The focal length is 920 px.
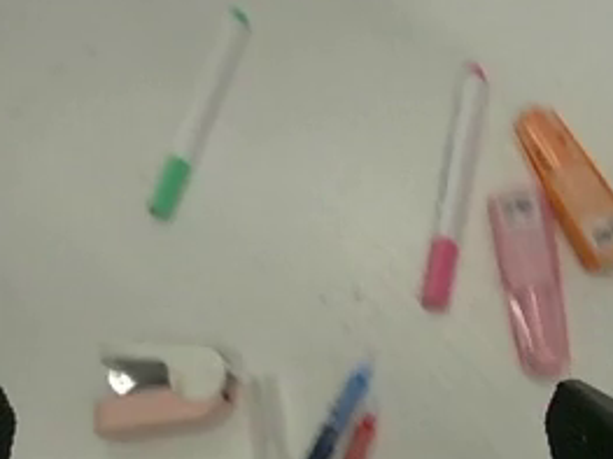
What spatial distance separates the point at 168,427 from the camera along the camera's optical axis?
1.316 ft

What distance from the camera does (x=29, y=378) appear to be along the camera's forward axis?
44.3 cm

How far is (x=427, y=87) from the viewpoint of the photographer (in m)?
0.458

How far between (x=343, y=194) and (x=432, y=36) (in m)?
0.097

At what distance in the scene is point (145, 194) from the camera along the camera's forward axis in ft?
1.548

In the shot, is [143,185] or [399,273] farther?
[143,185]

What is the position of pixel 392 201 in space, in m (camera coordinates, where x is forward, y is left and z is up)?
(0.436, -0.040, 0.013)

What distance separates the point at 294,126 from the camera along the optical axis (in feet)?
1.532

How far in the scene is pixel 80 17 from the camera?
53.4 cm

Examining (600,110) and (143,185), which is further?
(143,185)

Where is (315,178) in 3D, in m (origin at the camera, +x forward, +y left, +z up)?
(0.452, -0.004, 0.025)

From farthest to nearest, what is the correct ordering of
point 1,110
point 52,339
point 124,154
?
point 1,110 → point 124,154 → point 52,339

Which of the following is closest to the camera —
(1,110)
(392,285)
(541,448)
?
(541,448)

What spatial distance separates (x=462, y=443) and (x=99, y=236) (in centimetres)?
21.0

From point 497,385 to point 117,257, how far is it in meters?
0.197

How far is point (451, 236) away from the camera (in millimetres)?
414

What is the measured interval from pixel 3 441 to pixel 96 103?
0.380 metres

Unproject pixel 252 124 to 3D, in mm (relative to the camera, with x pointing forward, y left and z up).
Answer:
(474, 28, 53)

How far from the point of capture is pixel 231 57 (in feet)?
1.615

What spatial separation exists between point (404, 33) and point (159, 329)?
194mm

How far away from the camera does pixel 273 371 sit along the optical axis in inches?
16.32

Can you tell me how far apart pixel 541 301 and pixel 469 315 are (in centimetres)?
3.3

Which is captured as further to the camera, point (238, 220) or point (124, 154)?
point (124, 154)
